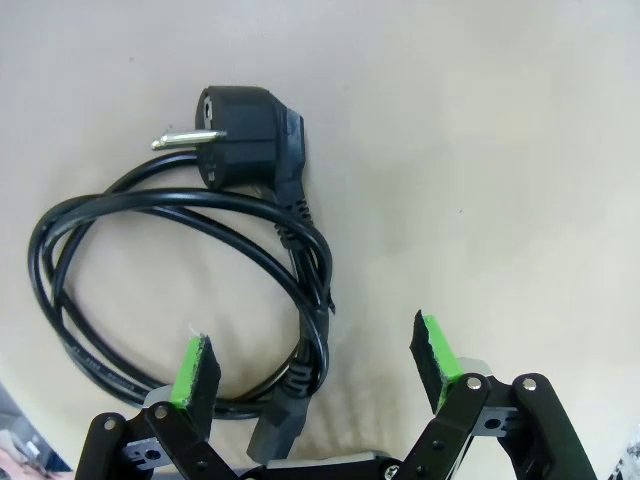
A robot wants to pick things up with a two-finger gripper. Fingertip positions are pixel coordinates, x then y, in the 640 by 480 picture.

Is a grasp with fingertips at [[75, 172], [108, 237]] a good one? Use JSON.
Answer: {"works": true}

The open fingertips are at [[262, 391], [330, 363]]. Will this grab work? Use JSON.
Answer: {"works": false, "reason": "finger_hits_object"}

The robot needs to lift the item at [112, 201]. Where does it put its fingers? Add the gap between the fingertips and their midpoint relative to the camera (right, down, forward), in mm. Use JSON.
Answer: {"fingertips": [[46, 183], [117, 239]], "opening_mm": 48, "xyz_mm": [-112, -16, 142]}

